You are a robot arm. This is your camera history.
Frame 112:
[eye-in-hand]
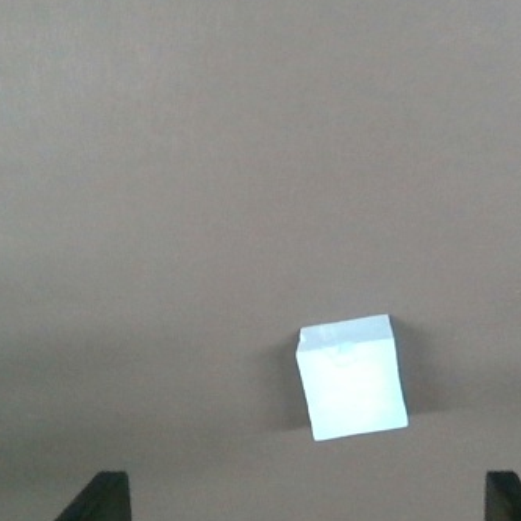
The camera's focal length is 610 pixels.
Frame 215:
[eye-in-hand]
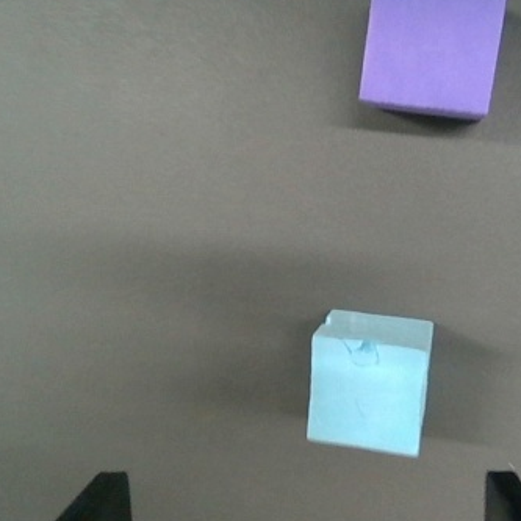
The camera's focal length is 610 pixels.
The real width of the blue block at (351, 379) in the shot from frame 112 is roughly 6.0 centimeters.
